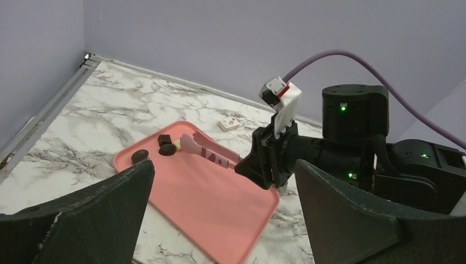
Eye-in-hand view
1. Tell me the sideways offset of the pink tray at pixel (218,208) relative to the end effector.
Left 1 inch
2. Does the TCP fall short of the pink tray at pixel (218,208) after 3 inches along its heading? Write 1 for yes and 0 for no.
1
